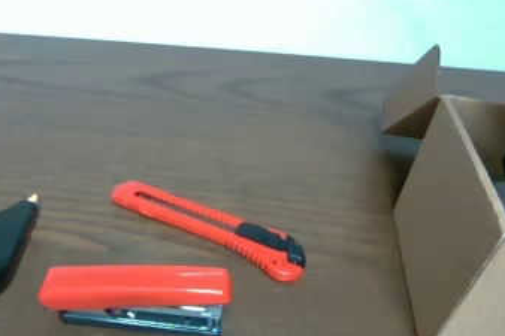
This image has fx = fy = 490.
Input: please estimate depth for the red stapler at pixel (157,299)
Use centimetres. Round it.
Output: I'd say 26 cm.
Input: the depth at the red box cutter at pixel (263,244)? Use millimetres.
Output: The camera is 320 mm from the red box cutter at pixel (263,244).
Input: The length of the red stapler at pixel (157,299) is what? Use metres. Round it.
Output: Estimated 0.10 m.
